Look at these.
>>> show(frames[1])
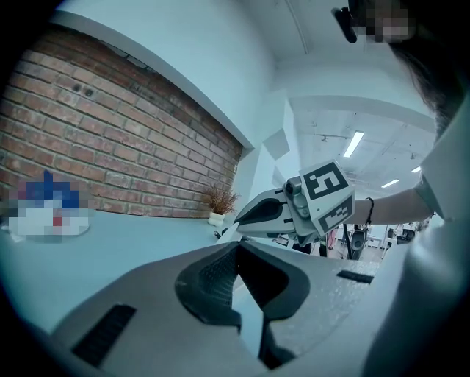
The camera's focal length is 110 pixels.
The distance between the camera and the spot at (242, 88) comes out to 67 cm.
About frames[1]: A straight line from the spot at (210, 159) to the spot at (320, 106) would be 133 cm long.
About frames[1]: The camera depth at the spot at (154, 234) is 35 cm.
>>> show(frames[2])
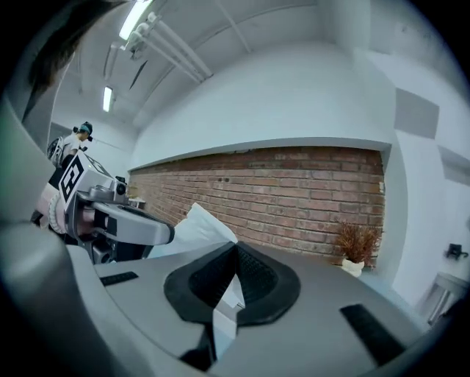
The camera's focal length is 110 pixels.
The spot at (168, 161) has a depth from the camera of 147 cm.
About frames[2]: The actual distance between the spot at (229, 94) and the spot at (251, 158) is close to 74 cm.
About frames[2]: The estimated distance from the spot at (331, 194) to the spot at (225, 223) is 72 cm.
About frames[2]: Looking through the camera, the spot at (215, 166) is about 97 cm away.
